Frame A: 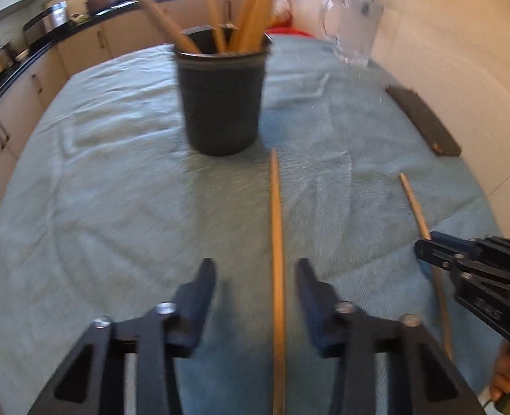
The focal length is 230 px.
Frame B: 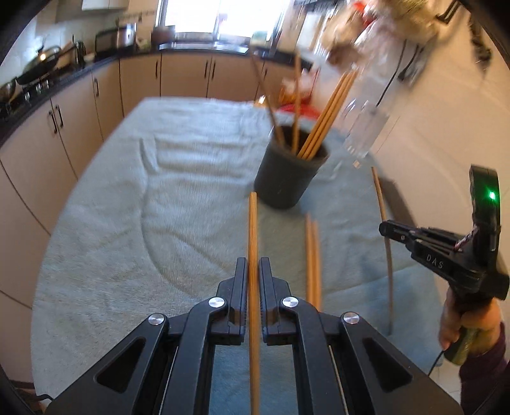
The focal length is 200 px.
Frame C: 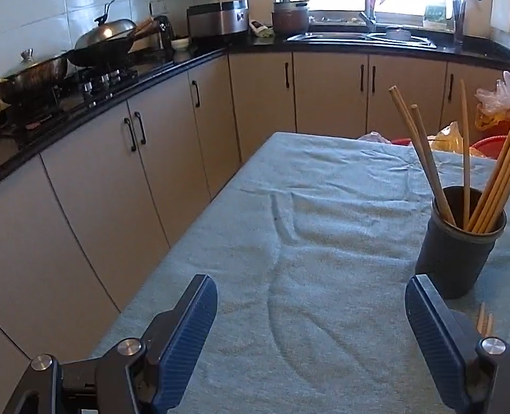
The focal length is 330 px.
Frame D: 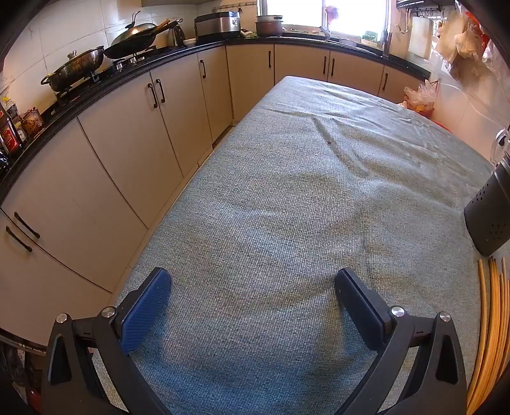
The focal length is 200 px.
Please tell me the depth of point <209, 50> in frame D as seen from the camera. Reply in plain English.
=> Point <209, 50> in frame D appears at a camera distance of 90.7 centimetres.
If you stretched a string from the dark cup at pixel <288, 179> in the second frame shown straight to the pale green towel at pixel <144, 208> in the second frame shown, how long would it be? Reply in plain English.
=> Measured point to point, the dark cup at pixel <288, 179> in the second frame shown and the pale green towel at pixel <144, 208> in the second frame shown are 19.8 centimetres apart.
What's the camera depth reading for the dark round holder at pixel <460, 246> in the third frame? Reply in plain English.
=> The z-distance from the camera to the dark round holder at pixel <460, 246> in the third frame is 26.5 centimetres.
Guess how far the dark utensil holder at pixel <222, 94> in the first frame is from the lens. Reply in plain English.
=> Relative to the camera, the dark utensil holder at pixel <222, 94> in the first frame sits at a depth of 14.8 centimetres.
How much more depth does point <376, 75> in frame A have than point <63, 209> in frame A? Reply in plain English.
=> The range offset of point <376, 75> in frame A beyond point <63, 209> in frame A is 17.4 centimetres.
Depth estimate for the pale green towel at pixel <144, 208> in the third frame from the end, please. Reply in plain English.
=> The pale green towel at pixel <144, 208> in the third frame from the end appears at a camera distance of 23.9 centimetres.
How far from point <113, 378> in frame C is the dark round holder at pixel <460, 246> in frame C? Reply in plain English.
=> The dark round holder at pixel <460, 246> in frame C and point <113, 378> in frame C sit about 30.1 centimetres from each other.
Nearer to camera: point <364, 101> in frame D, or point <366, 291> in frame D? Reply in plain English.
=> In the comparison between point <364, 101> in frame D and point <366, 291> in frame D, the closer to the camera is point <366, 291> in frame D.
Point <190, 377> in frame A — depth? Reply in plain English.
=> Point <190, 377> in frame A appears at a camera distance of 11.1 centimetres.
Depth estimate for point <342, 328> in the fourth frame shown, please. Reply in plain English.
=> The depth at point <342, 328> in the fourth frame shown is 9.2 centimetres.
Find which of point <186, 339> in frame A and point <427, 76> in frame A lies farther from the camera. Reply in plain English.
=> Between point <186, 339> in frame A and point <427, 76> in frame A, the more distant from the lens is point <427, 76> in frame A.
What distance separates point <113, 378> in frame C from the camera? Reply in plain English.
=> Point <113, 378> in frame C sits 6.9 centimetres from the camera.
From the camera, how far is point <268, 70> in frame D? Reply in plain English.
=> The depth at point <268, 70> in frame D is 111.4 centimetres.
